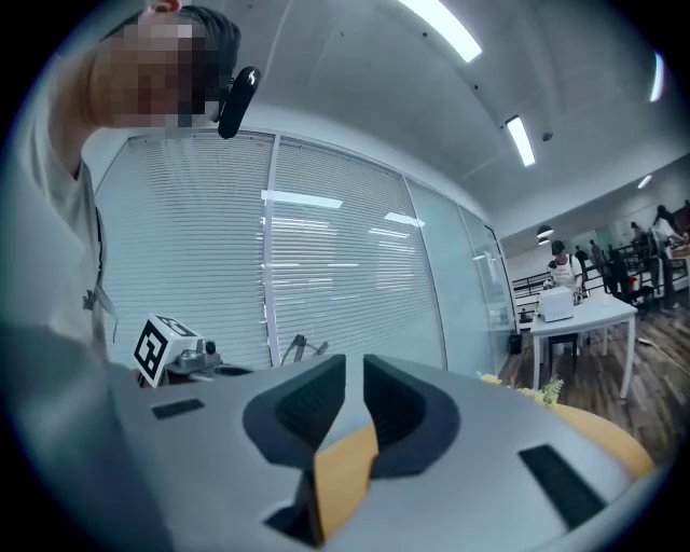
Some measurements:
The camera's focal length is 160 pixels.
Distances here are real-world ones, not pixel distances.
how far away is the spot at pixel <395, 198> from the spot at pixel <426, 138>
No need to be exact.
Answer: 81 inches
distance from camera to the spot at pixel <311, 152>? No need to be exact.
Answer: 36 inches
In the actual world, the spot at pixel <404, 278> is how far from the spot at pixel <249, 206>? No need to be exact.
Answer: 38 inches
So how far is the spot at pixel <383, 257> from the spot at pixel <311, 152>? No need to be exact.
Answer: 33 inches
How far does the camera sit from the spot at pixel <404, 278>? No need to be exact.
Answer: 40 inches
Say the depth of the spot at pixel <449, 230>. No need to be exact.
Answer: 61 inches
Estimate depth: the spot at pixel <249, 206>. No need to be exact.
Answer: 26 inches
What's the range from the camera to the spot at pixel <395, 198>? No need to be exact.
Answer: 47 inches
